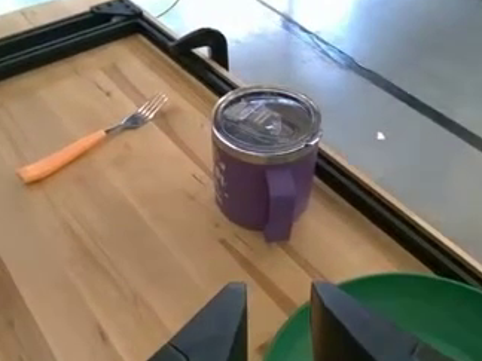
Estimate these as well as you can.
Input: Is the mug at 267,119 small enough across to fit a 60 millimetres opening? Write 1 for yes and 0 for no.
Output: 0
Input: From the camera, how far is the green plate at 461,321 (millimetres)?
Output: 406 millimetres
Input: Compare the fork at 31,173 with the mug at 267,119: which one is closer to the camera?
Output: the mug
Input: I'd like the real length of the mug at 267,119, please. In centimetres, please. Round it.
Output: 15 centimetres
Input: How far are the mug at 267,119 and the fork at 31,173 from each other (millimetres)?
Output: 274 millimetres
